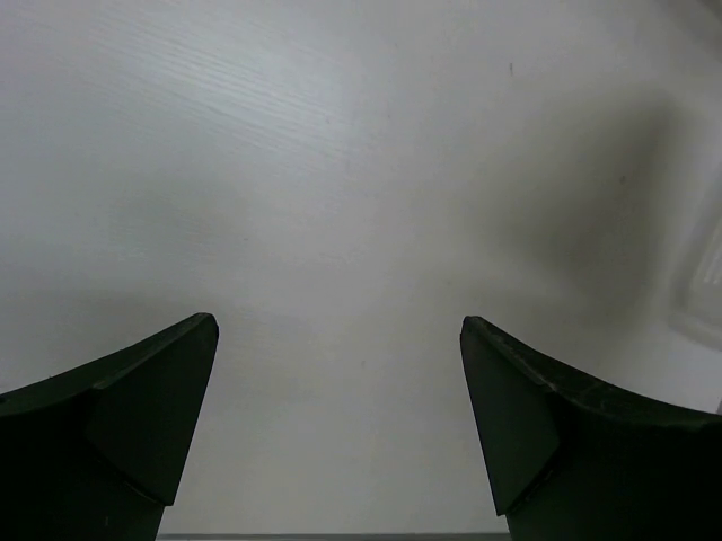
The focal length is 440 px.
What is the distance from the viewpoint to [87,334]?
357mm

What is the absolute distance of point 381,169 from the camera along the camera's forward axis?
0.414 metres

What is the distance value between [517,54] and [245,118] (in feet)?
0.904

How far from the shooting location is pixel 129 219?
1.146 feet

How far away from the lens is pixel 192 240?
370mm

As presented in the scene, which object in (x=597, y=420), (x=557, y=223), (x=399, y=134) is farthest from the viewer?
(x=557, y=223)

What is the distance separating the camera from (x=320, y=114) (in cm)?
38.3

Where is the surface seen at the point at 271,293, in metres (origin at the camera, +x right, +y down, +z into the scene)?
(-0.074, 0.017, 0.404)

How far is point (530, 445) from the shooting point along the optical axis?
0.091 metres

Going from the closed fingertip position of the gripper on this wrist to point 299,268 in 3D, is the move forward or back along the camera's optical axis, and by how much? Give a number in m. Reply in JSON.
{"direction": "forward", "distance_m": 0.258}

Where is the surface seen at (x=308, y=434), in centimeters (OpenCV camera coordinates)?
(-4.5, 16.3, 45.1)

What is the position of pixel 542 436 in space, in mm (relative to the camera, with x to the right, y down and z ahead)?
(37, 32, 86)

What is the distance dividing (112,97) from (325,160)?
0.563 feet

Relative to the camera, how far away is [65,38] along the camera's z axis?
1.014ft

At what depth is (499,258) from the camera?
0.485 m

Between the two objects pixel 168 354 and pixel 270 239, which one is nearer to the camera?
pixel 168 354

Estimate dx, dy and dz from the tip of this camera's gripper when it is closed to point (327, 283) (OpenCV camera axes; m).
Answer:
(-0.018, -0.009, 0.271)

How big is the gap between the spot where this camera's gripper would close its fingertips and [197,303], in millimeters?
266

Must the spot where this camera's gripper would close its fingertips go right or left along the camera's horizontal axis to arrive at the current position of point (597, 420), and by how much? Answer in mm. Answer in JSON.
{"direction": "right", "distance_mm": 42}

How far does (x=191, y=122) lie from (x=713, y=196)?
25.89 inches

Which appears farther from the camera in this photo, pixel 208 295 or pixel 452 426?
pixel 452 426

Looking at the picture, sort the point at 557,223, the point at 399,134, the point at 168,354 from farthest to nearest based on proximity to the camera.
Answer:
the point at 557,223, the point at 399,134, the point at 168,354

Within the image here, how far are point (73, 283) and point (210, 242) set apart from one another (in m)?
0.109

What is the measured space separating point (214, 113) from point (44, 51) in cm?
11.8

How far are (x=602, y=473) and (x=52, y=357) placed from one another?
401mm

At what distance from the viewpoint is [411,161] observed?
42.3cm

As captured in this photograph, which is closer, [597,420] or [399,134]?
[597,420]
